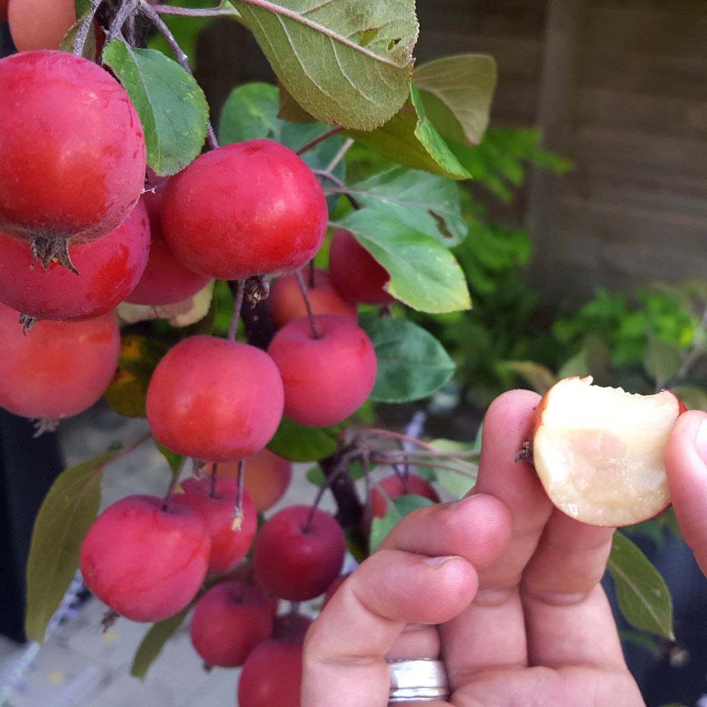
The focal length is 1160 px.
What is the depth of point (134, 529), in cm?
32.8
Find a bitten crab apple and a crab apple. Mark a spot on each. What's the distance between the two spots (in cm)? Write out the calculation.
Bitten crab apple: pixel (604, 450), depth: about 33.7 cm
Crab apple: pixel (245, 212), depth: about 26.8 cm
Gap across the image: about 11.5 cm
Depth gap = 33.7 - 26.8 = 6.9 cm
Straight-line distance = sqrt(gap across the image^2 + depth gap^2) = sqrt(11.5^2 + 6.9^2) = 13.4 cm
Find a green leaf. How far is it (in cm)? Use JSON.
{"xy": [60, 538], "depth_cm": 37.6}
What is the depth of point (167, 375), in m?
0.30
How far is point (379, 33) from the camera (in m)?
0.27
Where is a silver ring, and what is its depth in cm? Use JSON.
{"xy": [417, 681], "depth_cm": 35.4}
